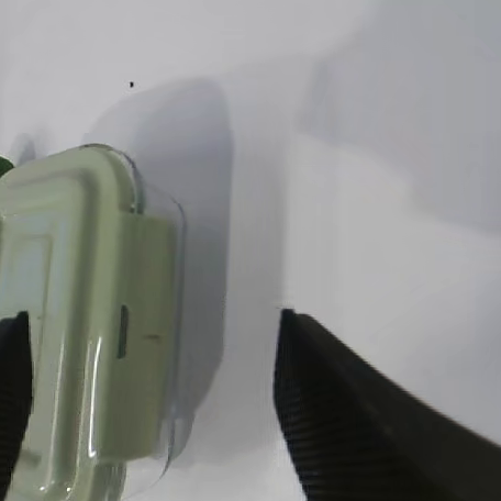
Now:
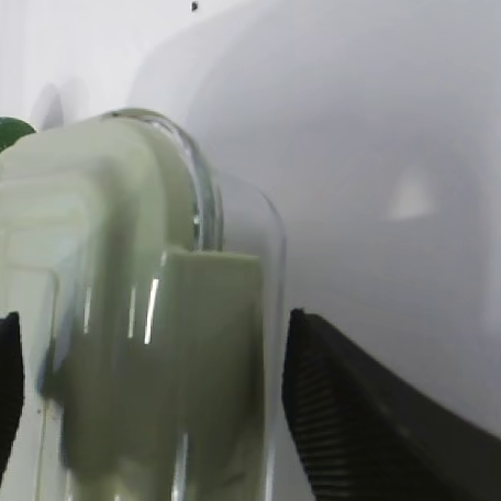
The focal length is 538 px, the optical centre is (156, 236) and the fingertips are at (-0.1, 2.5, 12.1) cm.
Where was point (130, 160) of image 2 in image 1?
[97, 169]
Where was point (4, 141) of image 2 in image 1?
out of view
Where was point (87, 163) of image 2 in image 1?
[70, 171]
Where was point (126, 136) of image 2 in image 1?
[95, 156]
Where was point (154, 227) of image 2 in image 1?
[111, 203]
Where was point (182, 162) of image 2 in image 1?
[127, 172]
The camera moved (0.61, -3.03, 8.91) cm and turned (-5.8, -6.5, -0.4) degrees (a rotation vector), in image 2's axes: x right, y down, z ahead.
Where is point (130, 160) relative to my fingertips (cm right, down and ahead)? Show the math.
Same point in image 1: (97, 169)
Lens distortion: small
With the camera's turn undone = (97, 169) rotated by (5.8, 6.5, 0.4) degrees = (158, 113)
Disparity in y = 113 - 160 = -47 px
Pixels from centre = 113 - 236 = -123 px
Depth = (focal length × move down - pixels from centre × move ahead) / disparity = (538 × (-3.03) - (-123) × 8.91) / (-47) = (-1630.14 - (-1095.93)) / (-47) = -534.21 / (-47) = 11.4 cm
Right of the camera = (x - centre x) × depth / focal length = (130 - 156) × 11.4 / 538 = -0.6 cm
Down from the camera = (y - centre y) × depth / focal length = (160 - 236) × 11.4 / 538 = -1.6 cm
Offset = (right, down, depth) - fingertips = (-0.6, -1.6, 11.4) - (-0.1, 2.5, 12.1) = (-0.5, -4.1, -0.7) cm
Between the fingers? no
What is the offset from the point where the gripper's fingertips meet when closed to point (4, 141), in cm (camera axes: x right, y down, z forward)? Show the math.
Same point in image 1: out of view, so can't triangulate
Depth ≈ 24.0 cm
Right of the camera = (x - centre x) × depth / focal length = (4 - 156) × 24.0 / 538 = -6.8 cm
Down from the camera = (y - centre y) × depth / focal length = (141 - 236) × 24.0 / 538 = -4.2 cm
Offset = (right, down, depth) - fingertips = (-6.8, -4.2, 24.0) - (-0.1, 2.5, 12.1) = (-6.7, -6.7, 11.9) cm
Between the fingers? no
